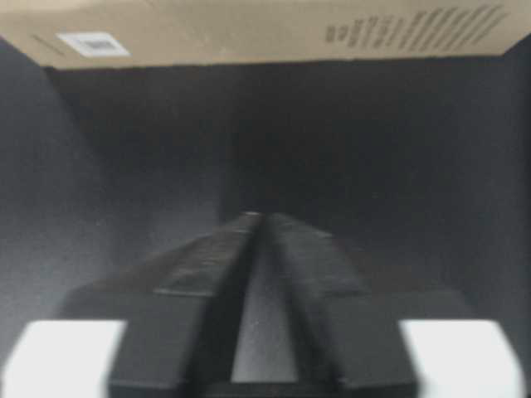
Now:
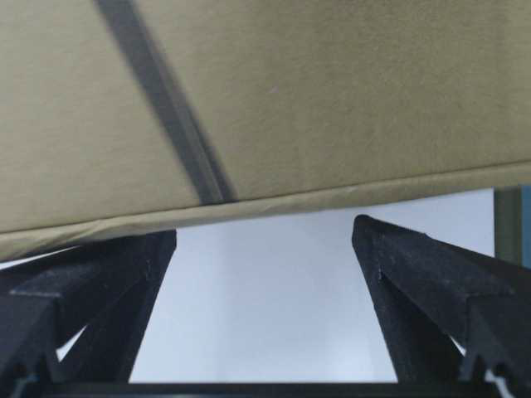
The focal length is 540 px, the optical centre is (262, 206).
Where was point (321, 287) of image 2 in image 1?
out of view
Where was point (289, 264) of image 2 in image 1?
out of view
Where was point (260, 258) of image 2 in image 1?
out of view
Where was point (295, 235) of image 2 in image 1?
out of view
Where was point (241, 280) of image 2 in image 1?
out of view
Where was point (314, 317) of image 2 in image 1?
out of view
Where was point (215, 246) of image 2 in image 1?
out of view
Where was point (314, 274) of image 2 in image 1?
out of view
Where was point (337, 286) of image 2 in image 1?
out of view
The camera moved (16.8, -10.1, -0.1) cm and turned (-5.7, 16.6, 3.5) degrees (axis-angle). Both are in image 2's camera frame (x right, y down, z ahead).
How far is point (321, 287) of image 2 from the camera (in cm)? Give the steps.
In image 1: out of view, so can't triangulate
Depth ≈ 29.6 cm
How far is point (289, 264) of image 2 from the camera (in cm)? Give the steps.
In image 1: out of view, so can't triangulate
Depth ≈ 29.1 cm
